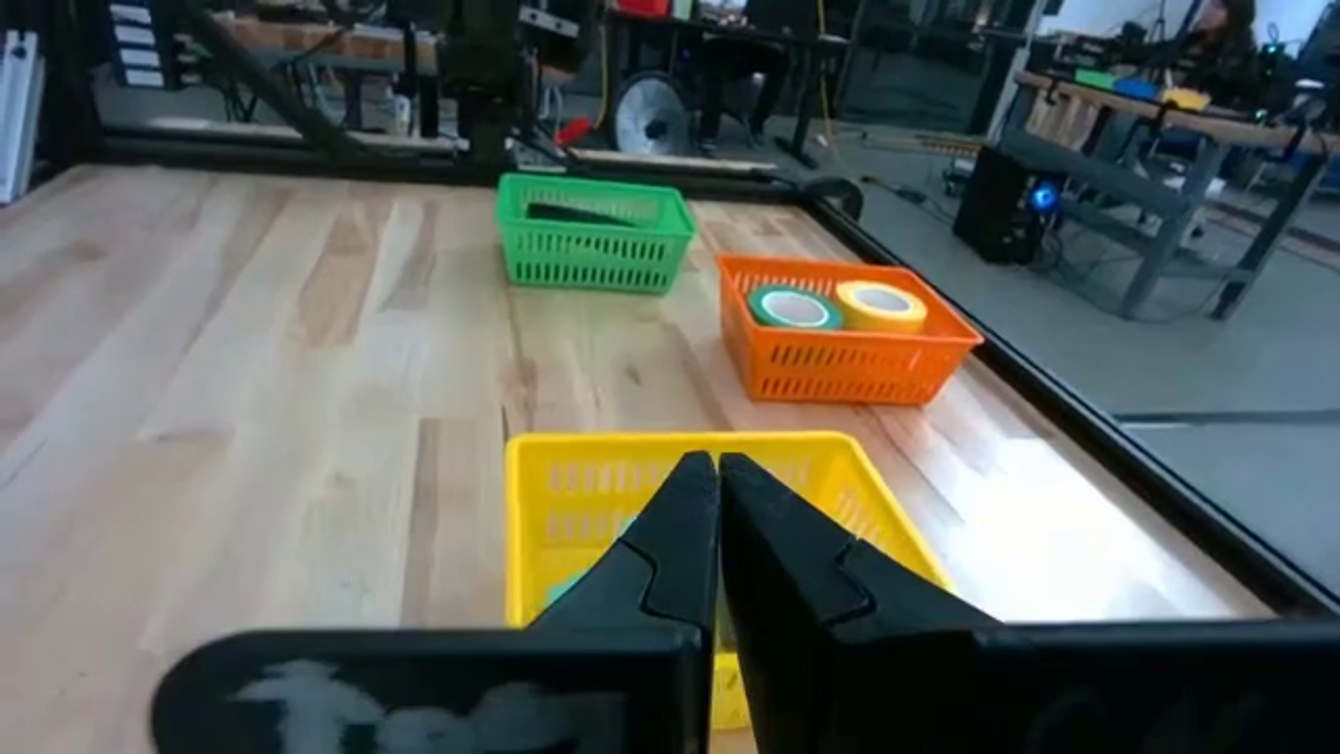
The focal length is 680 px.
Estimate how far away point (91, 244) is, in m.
0.486
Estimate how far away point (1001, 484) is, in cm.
39.0
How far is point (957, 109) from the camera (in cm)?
499.1
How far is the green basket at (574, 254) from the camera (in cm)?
49.9
